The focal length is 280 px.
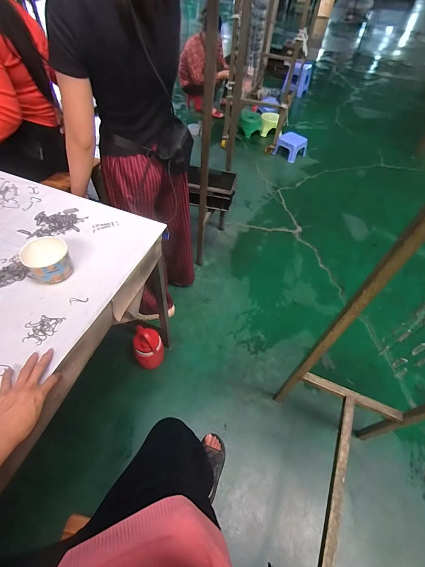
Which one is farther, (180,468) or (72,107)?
(72,107)

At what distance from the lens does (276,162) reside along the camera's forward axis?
249.6cm

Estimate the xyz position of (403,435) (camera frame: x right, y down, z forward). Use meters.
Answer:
(0.791, 0.629, 1.145)

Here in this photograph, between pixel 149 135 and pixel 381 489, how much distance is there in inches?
58.66

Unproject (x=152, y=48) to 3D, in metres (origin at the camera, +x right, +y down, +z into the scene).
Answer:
(-0.139, -0.545, 0.642)

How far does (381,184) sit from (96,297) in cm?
255.4

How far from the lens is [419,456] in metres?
1.132

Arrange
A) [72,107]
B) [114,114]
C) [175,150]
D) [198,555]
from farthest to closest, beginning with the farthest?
[175,150] → [114,114] → [72,107] → [198,555]

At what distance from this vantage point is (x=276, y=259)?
5.861 feet

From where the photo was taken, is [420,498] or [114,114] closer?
[114,114]

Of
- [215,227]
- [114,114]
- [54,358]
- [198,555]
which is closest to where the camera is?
[198,555]

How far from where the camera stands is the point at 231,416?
1.186m

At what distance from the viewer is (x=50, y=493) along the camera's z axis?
3.229 feet

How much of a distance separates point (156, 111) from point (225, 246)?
112.8 centimetres

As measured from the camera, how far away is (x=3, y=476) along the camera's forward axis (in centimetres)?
47.2

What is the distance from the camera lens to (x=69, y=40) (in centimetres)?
56.2

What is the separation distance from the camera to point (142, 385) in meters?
1.232

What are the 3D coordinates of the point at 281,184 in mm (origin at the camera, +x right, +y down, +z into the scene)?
(572, -818, 2293)

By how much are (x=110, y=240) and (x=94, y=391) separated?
2.407 feet

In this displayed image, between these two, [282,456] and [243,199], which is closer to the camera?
[282,456]

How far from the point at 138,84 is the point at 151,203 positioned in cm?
34.1

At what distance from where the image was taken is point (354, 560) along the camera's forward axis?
3.110 feet

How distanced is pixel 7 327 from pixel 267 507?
3.472 feet
